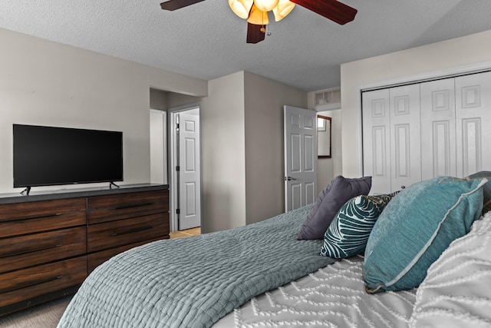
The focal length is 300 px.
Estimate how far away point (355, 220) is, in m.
1.214
